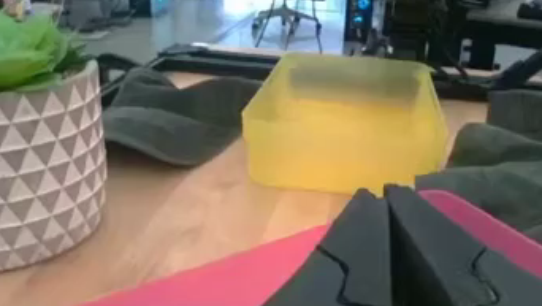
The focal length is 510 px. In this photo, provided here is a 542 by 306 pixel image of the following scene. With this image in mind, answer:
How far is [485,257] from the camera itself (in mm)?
70

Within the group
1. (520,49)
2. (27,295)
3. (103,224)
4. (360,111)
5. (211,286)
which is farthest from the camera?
(520,49)

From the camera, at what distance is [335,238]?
0.261ft

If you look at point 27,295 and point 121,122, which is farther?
point 121,122

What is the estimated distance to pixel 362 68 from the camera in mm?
662

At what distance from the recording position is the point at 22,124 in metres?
0.336

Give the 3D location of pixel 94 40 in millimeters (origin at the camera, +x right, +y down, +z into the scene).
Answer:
(-1350, -877, 4073)

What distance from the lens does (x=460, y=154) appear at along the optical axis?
1.534ft

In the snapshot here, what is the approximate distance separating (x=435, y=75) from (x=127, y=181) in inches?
19.27

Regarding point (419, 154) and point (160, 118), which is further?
point (160, 118)

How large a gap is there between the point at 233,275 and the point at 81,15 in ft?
15.616

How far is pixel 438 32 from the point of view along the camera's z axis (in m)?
0.702

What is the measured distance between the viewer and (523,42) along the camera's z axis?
3.193ft

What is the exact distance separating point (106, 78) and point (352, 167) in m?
0.426

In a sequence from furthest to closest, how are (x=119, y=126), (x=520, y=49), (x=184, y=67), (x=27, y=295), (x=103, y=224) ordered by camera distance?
(x=520, y=49) → (x=184, y=67) → (x=119, y=126) → (x=103, y=224) → (x=27, y=295)

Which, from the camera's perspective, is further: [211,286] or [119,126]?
[119,126]

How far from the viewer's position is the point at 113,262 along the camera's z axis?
38.0 centimetres

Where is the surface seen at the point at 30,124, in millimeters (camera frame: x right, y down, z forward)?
(-149, -19, 340)

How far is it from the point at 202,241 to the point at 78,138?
0.381 feet

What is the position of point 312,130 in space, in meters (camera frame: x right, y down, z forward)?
(0.038, -0.020, 0.446)

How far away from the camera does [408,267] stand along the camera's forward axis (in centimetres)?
8.0

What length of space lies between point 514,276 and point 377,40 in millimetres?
701

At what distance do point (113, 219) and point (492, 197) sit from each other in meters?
0.297
